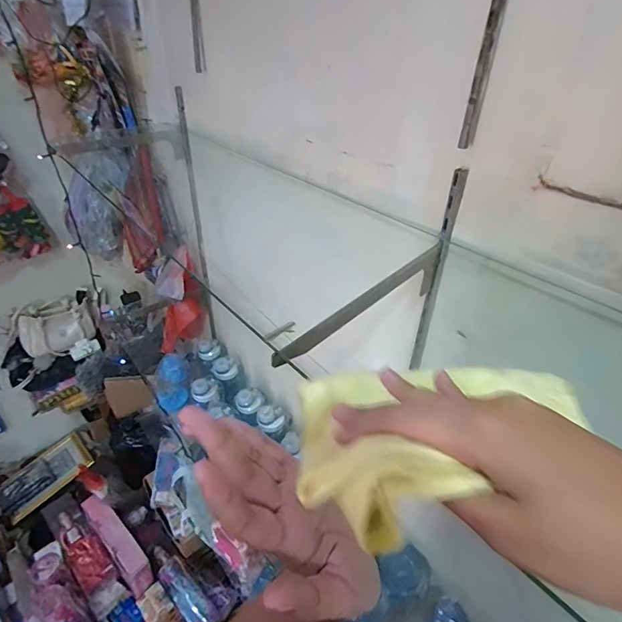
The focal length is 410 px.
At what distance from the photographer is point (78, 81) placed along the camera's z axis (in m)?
1.126

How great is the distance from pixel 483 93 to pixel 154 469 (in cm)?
136.0

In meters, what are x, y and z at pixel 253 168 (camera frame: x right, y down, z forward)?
(-0.128, -0.314, 0.878)

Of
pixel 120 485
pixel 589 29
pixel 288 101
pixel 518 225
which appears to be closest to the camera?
pixel 589 29

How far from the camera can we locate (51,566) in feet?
3.528

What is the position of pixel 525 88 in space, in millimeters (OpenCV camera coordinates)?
(190, -199, 357)

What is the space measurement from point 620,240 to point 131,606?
145.3cm

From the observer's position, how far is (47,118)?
1092 mm

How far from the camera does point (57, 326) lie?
4.756 feet

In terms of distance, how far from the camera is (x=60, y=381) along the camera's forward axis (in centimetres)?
135.0

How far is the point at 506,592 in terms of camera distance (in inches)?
26.41

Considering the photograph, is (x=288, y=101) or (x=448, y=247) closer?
(x=448, y=247)

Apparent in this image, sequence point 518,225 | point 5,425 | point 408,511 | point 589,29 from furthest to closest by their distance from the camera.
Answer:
point 5,425 > point 408,511 > point 518,225 > point 589,29

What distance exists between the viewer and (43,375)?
1379 millimetres

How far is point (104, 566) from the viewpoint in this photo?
1.240 metres

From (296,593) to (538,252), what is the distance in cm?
35.8

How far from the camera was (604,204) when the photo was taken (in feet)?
1.124

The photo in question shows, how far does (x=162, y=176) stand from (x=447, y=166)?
83.5 centimetres

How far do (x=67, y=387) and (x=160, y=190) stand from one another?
0.760m

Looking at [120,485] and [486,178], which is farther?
[120,485]

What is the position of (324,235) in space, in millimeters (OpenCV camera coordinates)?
(35, -198, 1048)

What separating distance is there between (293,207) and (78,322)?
0.993 metres

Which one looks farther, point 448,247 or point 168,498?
point 168,498
